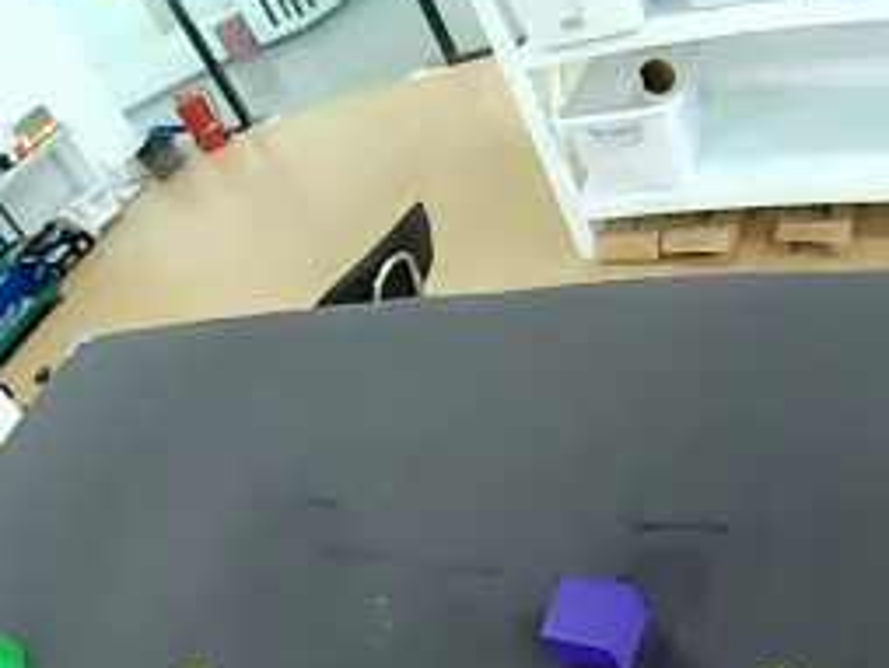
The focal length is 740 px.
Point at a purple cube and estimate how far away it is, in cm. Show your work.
Location: (596, 627)
Opposite edges: (549, 608), (642, 639)
Apparent size = √((642 − 549)² + (639 − 608)²) = 98 px
Physical size ≈ 3.9 cm
Distance = focal length × physical size ÷ apparent size = 740 × 3.9 ÷ 98 = 29.4 cm
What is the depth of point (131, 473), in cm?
54.9
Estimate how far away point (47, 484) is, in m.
0.604
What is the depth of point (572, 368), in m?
0.423
